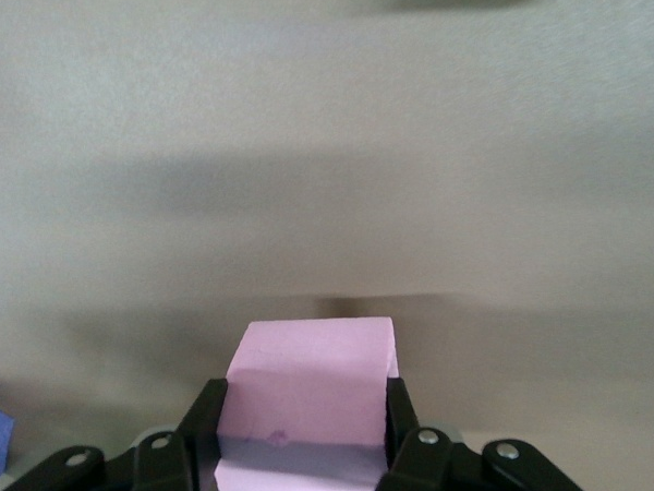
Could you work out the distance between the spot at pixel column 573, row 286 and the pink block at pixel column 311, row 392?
about 0.135 m

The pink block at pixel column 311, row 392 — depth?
about 0.137 m

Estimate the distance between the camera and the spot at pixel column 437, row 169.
about 0.189 m

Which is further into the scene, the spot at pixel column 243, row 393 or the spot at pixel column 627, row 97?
the spot at pixel column 627, row 97

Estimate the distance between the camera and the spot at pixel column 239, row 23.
about 0.189 m

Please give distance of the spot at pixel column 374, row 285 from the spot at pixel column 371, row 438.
about 0.096 m

